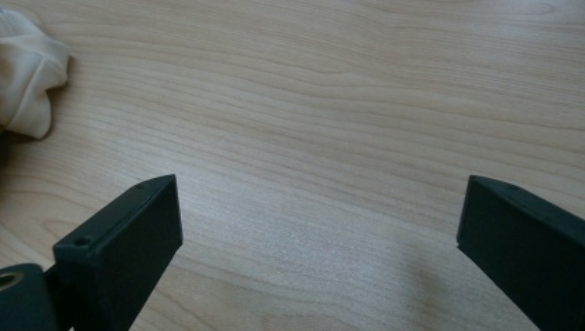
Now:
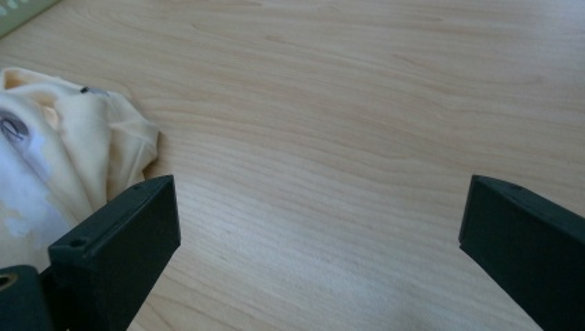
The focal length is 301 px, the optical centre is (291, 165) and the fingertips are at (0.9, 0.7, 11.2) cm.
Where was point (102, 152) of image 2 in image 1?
out of view
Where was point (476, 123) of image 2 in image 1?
[415, 39]
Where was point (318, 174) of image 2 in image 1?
[247, 91]
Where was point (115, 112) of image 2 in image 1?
[9, 27]
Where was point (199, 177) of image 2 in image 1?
[116, 100]
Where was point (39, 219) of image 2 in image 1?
out of view
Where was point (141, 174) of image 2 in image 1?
[44, 95]
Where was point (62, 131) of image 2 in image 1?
out of view
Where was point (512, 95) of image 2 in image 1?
[452, 13]
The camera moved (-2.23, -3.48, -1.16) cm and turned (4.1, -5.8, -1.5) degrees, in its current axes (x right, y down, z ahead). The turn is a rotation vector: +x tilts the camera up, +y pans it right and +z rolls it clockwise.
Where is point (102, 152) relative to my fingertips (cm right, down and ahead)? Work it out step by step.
Same point in image 1: out of view, so can't triangulate
Depth ≈ 16.4 cm
Right of the camera = (x - centre x) · depth / focal length = (102 - 291) · 16.4 / 301 = -10.3 cm
Down from the camera = (y - centre y) · depth / focal length = (152 - 165) · 16.4 / 301 = -0.7 cm
Offset = (right, down, depth) - fingertips = (-10.3, -0.7, 16.4) - (0.9, 0.7, 11.2) = (-11.2, -1.4, 5.2) cm
Between the fingers? no
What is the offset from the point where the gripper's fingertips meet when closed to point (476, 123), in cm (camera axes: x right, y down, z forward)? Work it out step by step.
Same point in image 1: (415, 39)
Lens distortion: small
With the camera's turn undone = (415, 39) rotated by (-4.1, 5.8, 1.5) degrees = (451, 62)
Parallax in y = 62 - 123 = -61 px
Pixels from centre = 62 - 165 = -103 px
Depth = (focal length · move down - pixels from centre · move ahead) / parallax = (301 · (-3.48) - (-103) · (-1.16)) / (-61) = (-1047.48 - 119.48) / (-61) = -1166.96 / (-61) = 19.1 cm
Right of the camera = (x - centre x) · depth / focal length = (476 - 291) · 19.1 / 301 = 11.7 cm
Down from the camera = (y - centre y) · depth / focal length = (123 - 165) · 19.1 / 301 = -2.7 cm
Offset = (right, down, depth) - fingertips = (11.7, -2.7, 19.1) - (0.9, 0.7, 11.2) = (10.8, -3.4, 7.9) cm
Between the fingers? no
